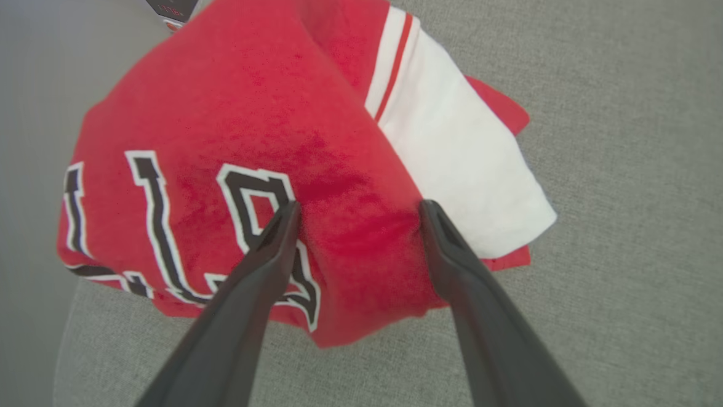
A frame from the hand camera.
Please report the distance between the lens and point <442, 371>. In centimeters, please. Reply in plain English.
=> Maybe 15.5 cm.
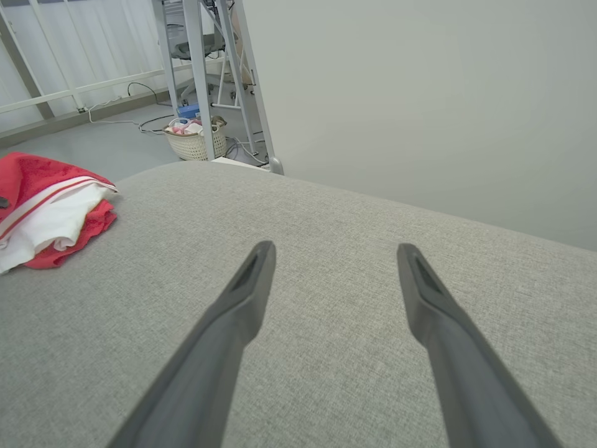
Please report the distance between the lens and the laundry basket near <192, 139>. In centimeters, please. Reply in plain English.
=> Maybe 142.8 cm.
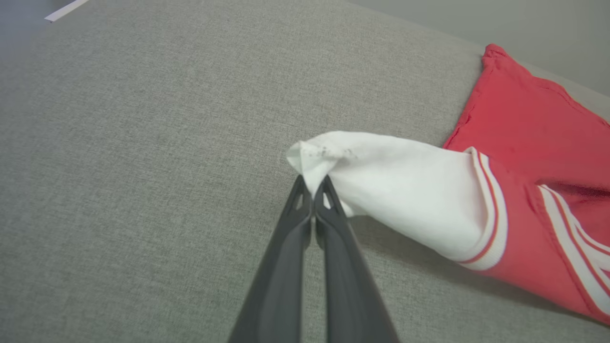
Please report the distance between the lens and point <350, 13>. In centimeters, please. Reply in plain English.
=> Maybe 31.6 cm.
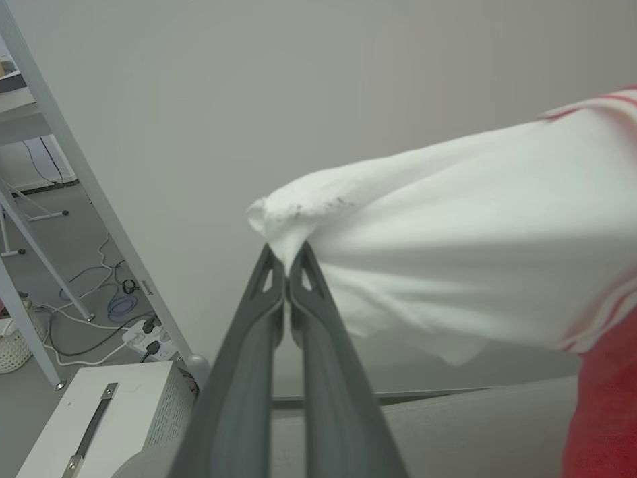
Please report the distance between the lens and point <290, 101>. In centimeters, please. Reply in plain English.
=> Maybe 36.3 cm.
